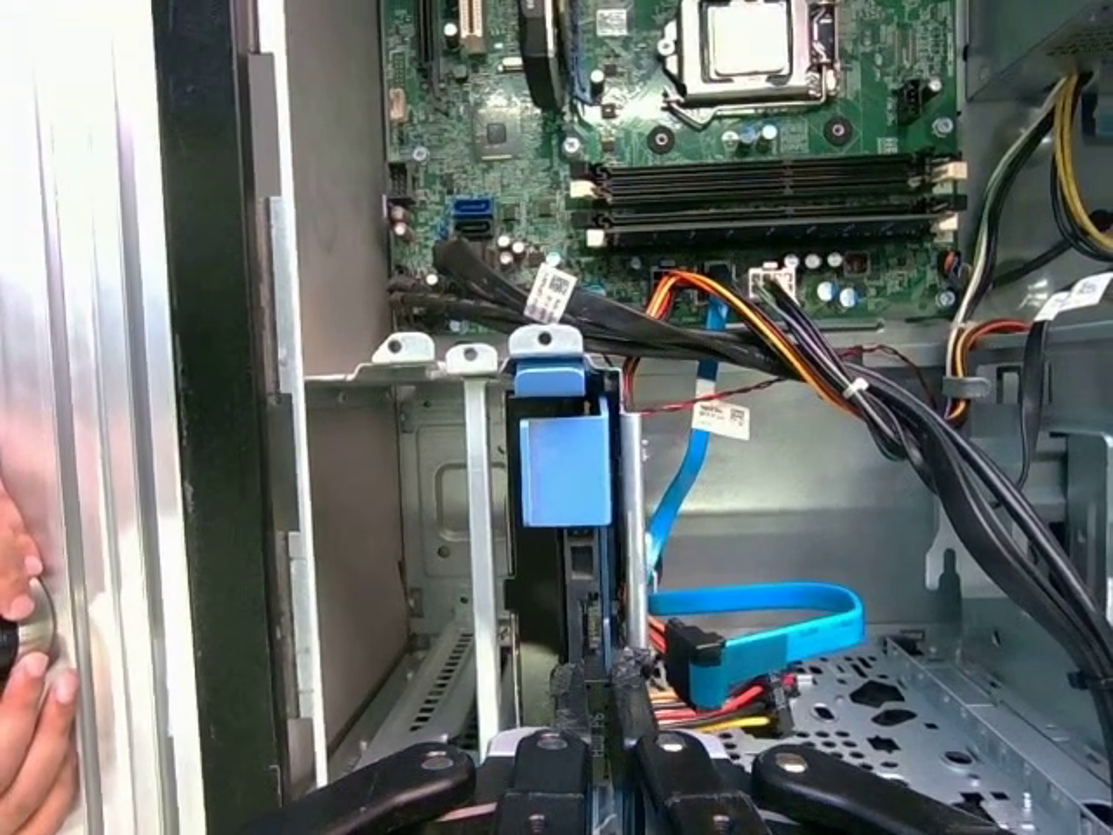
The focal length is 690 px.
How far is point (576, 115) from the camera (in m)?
0.30
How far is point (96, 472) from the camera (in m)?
0.34
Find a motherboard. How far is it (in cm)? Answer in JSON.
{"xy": [743, 143], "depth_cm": 29.1}
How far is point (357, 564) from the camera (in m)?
0.26
